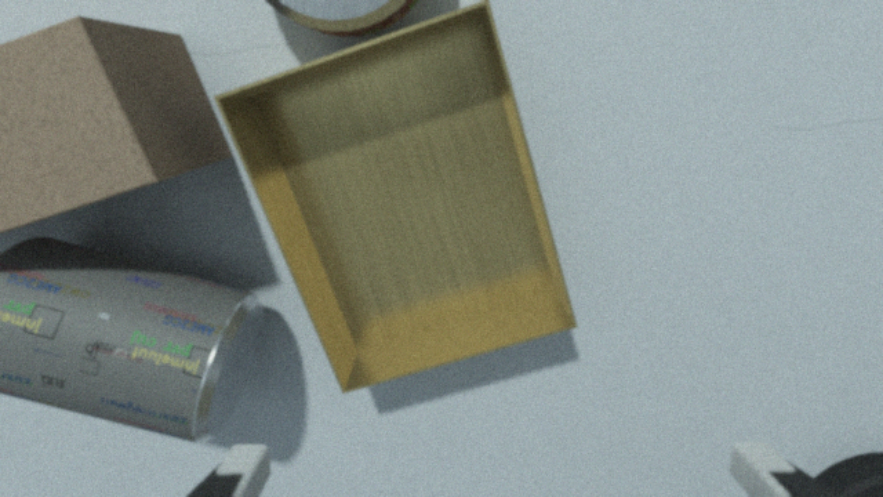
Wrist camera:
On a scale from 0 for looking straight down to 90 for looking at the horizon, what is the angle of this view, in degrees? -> 17 deg
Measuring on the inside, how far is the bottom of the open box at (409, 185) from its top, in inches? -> 1.6 inches
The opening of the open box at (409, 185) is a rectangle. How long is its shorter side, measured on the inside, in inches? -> 4.5 inches
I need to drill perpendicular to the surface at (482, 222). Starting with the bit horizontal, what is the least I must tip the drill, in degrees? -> 90 deg
